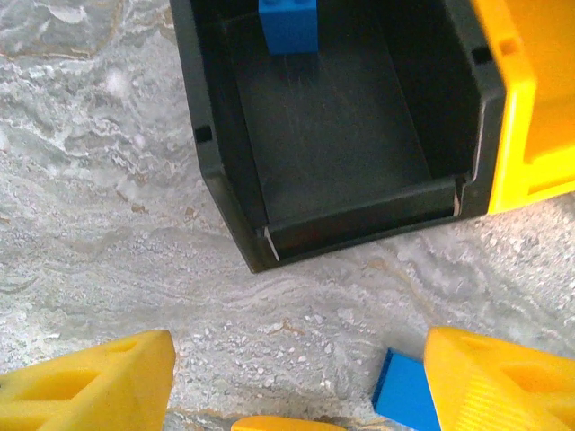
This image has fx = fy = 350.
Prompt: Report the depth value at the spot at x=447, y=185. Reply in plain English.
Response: The spot at x=447, y=185 lies at roughly 16.1 cm from the camera.

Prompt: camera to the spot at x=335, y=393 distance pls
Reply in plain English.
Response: The camera is separated from the spot at x=335, y=393 by 19.3 cm.

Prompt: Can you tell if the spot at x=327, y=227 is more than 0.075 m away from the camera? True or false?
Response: true

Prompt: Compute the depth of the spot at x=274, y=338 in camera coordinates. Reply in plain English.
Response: From the lens, the spot at x=274, y=338 is about 20.1 cm away.

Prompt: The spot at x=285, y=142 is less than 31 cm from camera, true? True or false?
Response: true

